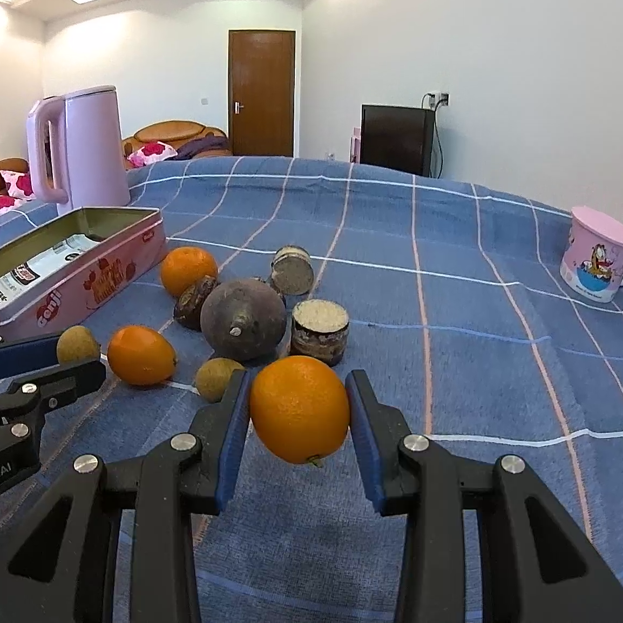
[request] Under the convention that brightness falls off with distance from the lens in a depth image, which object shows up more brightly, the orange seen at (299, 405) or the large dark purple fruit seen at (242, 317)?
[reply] the orange
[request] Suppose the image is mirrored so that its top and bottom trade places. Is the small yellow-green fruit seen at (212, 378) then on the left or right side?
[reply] left
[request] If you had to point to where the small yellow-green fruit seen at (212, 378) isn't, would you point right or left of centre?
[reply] right
